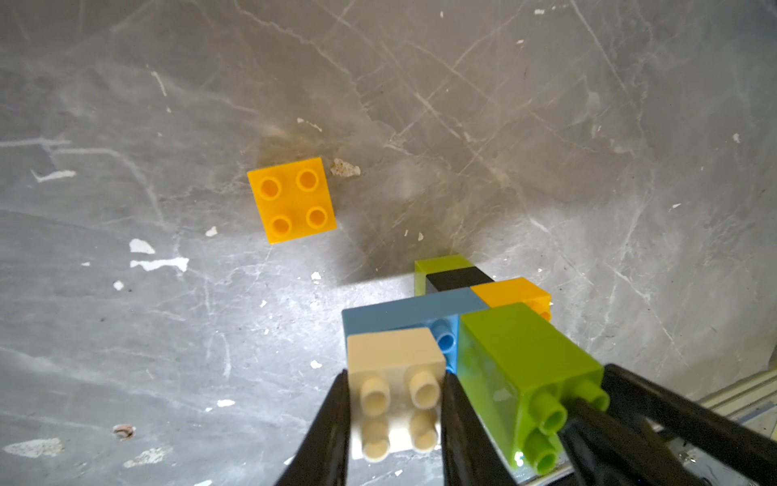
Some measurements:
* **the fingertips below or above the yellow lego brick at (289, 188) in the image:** Below.
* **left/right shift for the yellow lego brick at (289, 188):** 44 mm left.
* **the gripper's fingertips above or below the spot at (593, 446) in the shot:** Above.
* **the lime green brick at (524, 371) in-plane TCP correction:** 42 mm right and 15 mm up.
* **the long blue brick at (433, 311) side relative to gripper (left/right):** Right.
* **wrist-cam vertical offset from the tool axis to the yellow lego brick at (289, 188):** 52 mm up.
